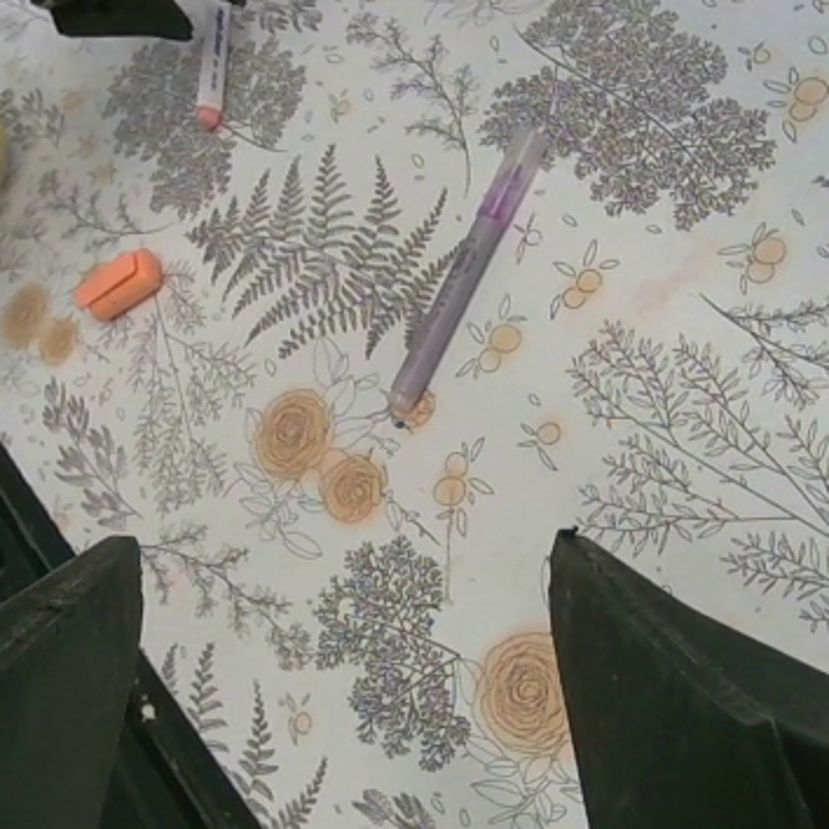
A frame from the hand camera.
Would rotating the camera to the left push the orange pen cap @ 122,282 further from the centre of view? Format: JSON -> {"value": "no"}
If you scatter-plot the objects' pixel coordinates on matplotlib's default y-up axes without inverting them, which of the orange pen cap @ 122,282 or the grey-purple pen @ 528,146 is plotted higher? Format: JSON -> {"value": "the orange pen cap"}
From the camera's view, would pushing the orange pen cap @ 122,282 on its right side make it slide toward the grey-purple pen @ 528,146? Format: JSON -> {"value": "no"}
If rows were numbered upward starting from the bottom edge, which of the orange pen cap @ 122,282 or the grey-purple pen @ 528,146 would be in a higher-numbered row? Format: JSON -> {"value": "the grey-purple pen"}
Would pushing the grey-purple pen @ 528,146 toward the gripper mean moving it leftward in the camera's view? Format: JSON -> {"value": "yes"}
